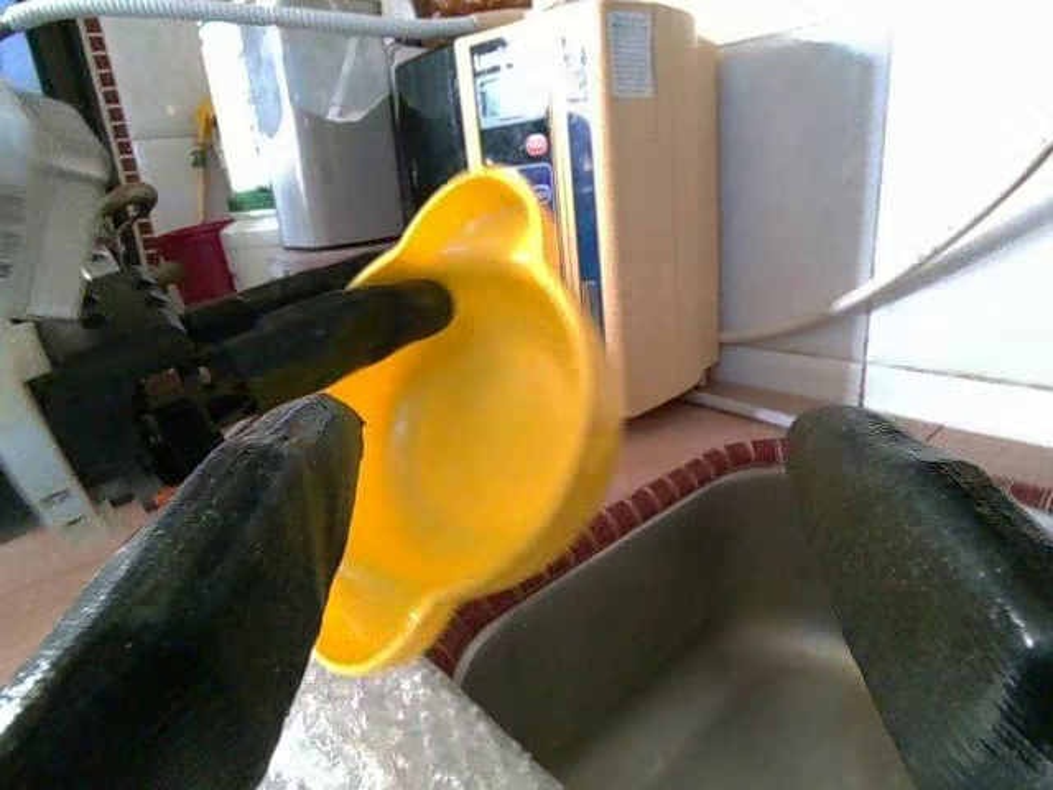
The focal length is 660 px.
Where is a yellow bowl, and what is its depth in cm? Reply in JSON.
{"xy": [491, 428], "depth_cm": 22.6}
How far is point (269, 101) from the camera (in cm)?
55.6
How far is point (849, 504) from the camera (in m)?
0.08
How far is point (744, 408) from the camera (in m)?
0.50
